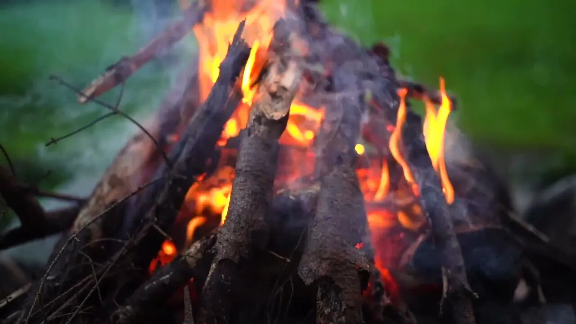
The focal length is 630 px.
Q1. Calculate the distance from the flame at (438,138) to the burning log at (254,173). Report lengths in inches.
A1. 14.5

Q2. Quick check: how far is the spot at pixel (332,180) from the spot at pixel (89,228) (inches)?
A2. 13.9

Q3. What's the range from the camera to the flame at (438,138) (inches)?
A3. 39.2

Q4. I want to know how far the burning log at (254,173) is from the camera. Report lengths in inches.
A4. 30.1

Q5. How far does the camera sit from the spot at pixel (33,60) (inches)?
A5. 53.0

Q6. In terms of distance from the camera, does the spot at pixel (332,180) exceed the spot at pixel (254,29)?
A6. no

Q7. Range to the spot at pixel (89,228) (inches)?
A7. 34.3

